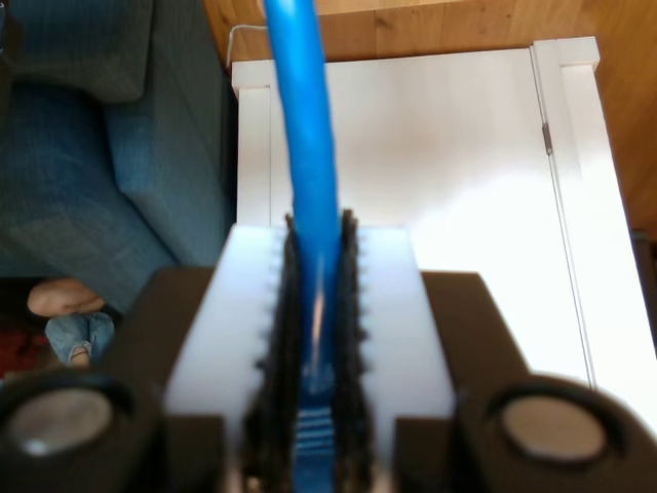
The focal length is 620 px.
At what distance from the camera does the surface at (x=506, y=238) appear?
172 centimetres.

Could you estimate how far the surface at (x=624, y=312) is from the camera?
163 centimetres.

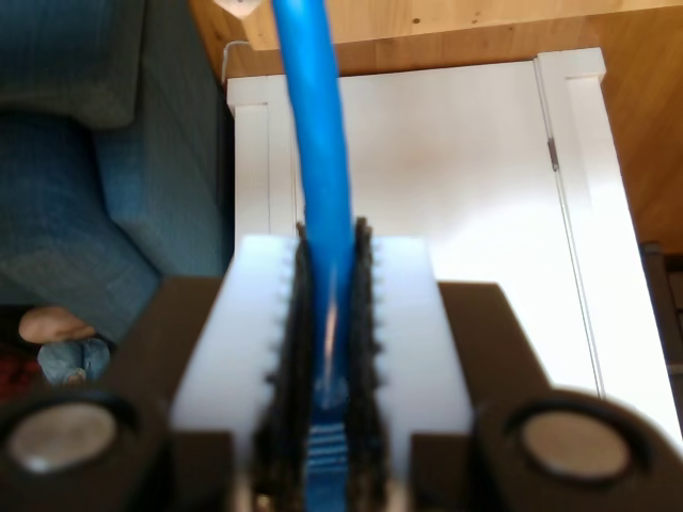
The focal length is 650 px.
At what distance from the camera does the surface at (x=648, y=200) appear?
281 centimetres.

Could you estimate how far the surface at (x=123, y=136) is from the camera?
114 centimetres.

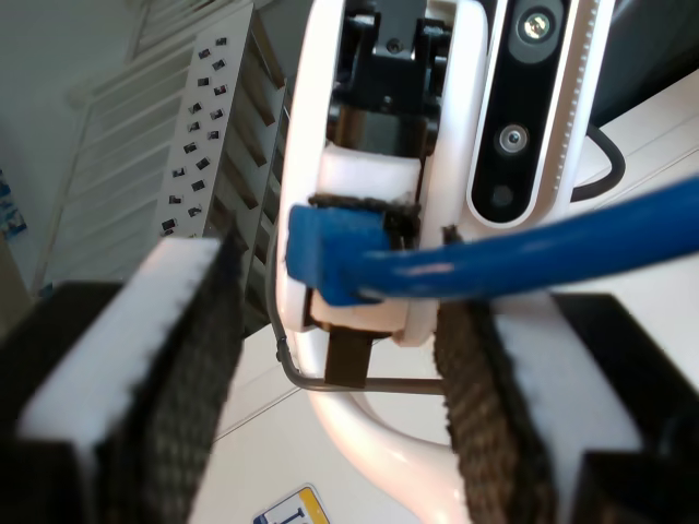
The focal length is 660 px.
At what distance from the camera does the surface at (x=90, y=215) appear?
332 centimetres.

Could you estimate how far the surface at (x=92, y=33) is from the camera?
332 centimetres.

